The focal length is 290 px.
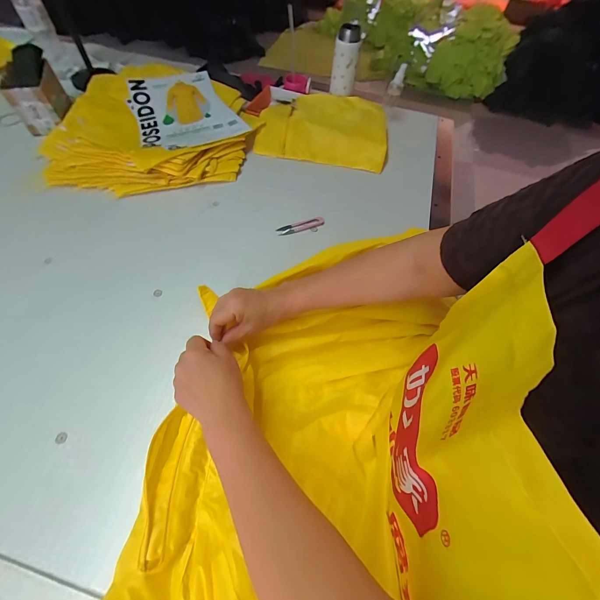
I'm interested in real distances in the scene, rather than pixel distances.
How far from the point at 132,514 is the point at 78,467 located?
9.5 centimetres

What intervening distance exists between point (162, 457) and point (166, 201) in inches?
19.38

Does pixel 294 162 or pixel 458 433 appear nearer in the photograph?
pixel 458 433

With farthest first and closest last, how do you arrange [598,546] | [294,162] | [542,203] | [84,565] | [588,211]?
[294,162] → [84,565] → [542,203] → [588,211] → [598,546]

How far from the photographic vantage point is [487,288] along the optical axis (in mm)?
258

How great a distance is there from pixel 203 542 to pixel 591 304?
0.420 m

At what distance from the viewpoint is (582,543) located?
4.57 inches

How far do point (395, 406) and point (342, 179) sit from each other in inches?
22.48

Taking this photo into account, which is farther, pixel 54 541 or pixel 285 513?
pixel 54 541

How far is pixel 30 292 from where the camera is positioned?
510 mm

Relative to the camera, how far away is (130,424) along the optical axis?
0.417 meters

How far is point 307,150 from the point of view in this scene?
0.755 meters

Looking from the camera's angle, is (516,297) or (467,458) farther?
(516,297)

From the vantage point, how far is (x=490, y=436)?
0.157m

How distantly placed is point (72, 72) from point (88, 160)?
50.1cm

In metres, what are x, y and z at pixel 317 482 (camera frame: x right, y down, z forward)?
(0.022, 0.230, 0.369)

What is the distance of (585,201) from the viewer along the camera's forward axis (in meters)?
0.198

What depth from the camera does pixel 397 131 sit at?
868mm

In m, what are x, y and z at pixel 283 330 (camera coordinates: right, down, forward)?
(-0.026, 0.048, 0.459)

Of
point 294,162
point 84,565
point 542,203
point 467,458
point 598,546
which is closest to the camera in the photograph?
point 598,546

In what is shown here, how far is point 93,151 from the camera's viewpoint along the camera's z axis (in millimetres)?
650

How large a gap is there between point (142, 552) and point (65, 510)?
0.121 metres

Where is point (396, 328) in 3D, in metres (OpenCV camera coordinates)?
(0.152, 0.045, 0.465)
